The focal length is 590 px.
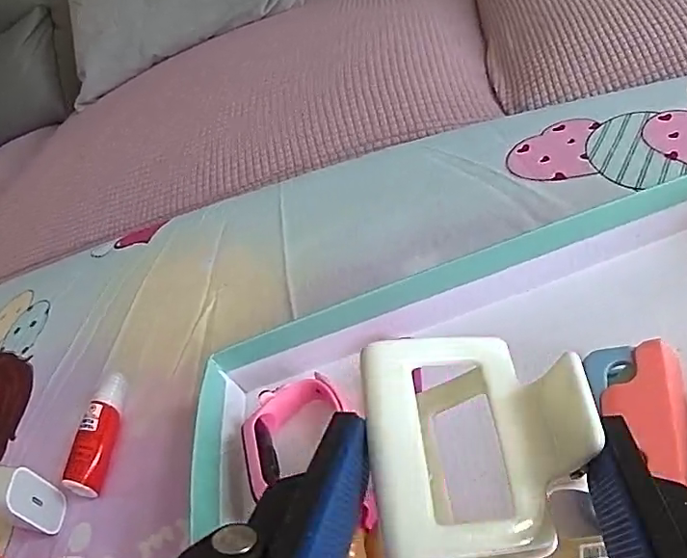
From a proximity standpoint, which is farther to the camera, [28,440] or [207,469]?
[28,440]

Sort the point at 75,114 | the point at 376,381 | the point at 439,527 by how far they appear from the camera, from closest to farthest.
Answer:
the point at 439,527
the point at 376,381
the point at 75,114

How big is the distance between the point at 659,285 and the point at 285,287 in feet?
0.662

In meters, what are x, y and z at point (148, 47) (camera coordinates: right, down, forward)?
(-0.304, -0.336, 0.807)

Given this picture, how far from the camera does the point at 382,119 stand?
1.548 feet

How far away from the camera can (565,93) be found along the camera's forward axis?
0.424 m

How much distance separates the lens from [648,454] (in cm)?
16.7

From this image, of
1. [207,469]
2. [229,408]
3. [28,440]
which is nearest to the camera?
[207,469]

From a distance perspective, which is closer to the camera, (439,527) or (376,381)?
(439,527)

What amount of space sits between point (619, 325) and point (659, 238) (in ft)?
0.174

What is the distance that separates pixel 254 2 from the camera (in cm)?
77.4

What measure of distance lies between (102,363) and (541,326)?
0.275m

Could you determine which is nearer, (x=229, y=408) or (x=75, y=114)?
(x=229, y=408)

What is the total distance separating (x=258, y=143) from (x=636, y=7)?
35.2 centimetres

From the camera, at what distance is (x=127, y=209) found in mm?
536

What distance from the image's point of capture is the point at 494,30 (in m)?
0.571

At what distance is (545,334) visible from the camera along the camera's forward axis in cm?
24.1

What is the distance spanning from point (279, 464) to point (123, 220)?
0.350 metres

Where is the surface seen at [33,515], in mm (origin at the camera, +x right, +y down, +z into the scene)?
(-179, 127, 279)

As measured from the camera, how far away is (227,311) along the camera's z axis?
1.137 ft

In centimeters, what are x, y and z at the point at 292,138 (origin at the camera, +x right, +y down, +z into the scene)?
(-4.6, -11.9, 49.7)

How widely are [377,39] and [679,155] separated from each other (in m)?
0.390

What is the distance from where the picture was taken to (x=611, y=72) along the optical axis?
409mm
